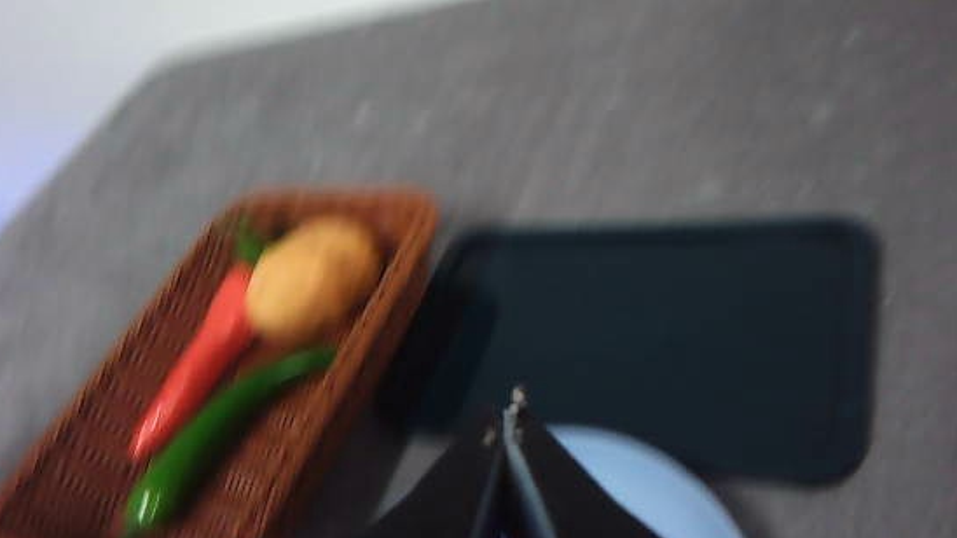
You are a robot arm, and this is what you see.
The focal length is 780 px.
For the wicker basket at (86, 437) to get to the potato, it must be dragged across the image to the right.
direction to move the potato to reach the dark tray at (666, 332), left or right: right
In this photo, the way the dark tray at (666, 332) must go, left or right, to reach the pepper is left.
The side of the image the carrot must move toward to reach the dark tray at (666, 332) is the right.
The potato is the target; the vertical direction the wicker basket at (86, 437) needs to travel in the image is up.
